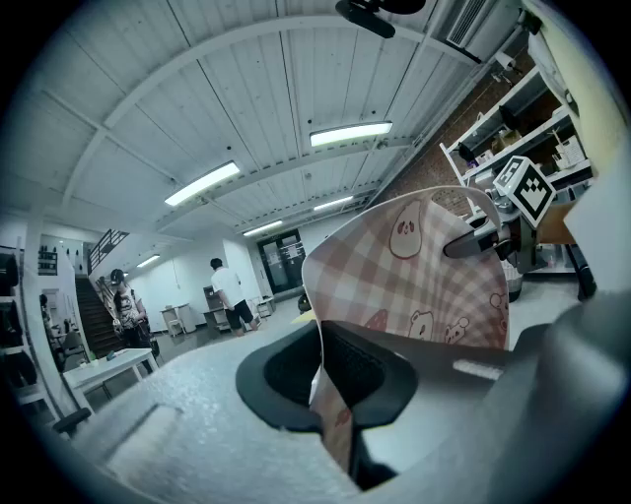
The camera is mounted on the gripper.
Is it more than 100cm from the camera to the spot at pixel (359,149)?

yes

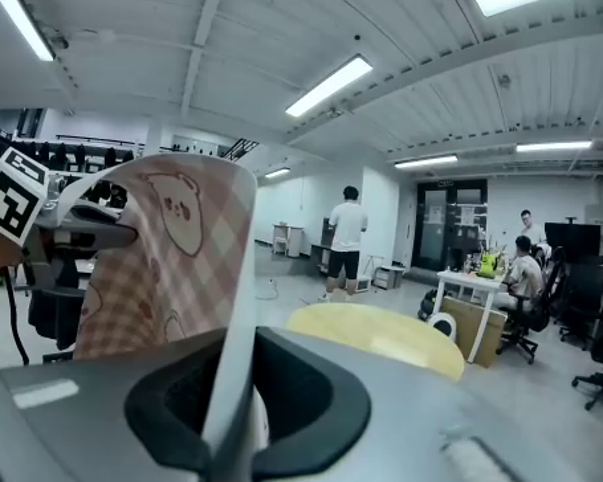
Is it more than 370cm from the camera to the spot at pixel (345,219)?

no

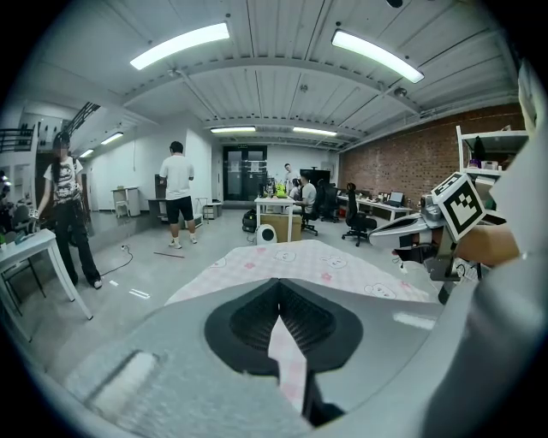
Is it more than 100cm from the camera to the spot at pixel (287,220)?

yes

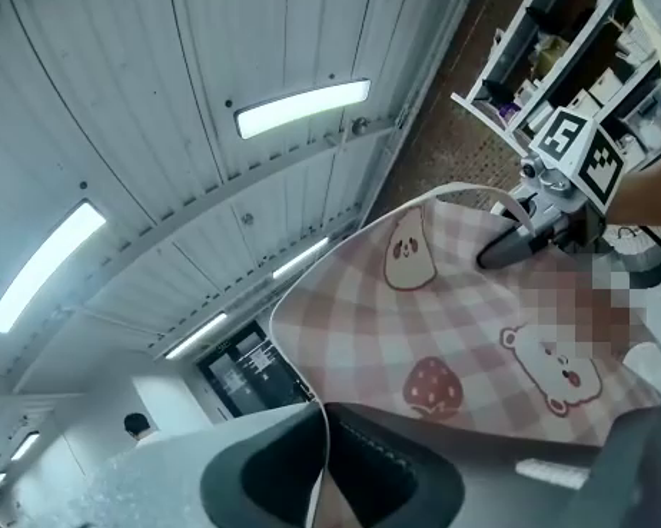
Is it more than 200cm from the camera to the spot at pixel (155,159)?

no

